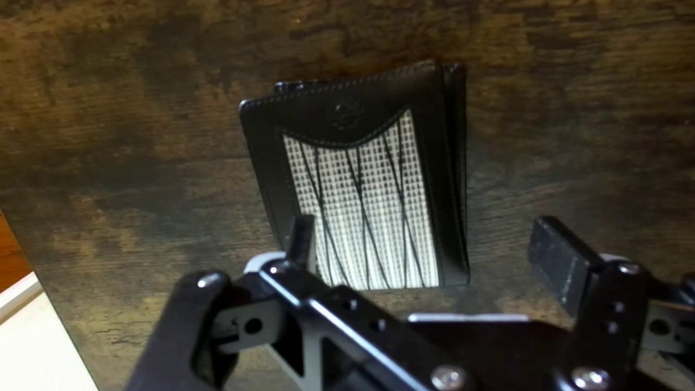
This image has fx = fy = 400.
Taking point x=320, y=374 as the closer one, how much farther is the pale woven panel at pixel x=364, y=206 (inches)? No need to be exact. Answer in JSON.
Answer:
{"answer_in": 3}
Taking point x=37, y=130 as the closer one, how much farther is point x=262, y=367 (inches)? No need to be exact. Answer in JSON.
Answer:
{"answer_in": 2}
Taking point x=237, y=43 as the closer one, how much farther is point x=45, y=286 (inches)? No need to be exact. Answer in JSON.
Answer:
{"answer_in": 4}
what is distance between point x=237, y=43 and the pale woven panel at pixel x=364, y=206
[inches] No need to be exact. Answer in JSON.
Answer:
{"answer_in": 4}
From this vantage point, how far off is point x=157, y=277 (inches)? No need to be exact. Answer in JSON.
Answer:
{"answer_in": 10}
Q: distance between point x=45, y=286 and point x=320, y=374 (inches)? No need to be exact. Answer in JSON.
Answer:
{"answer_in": 11}
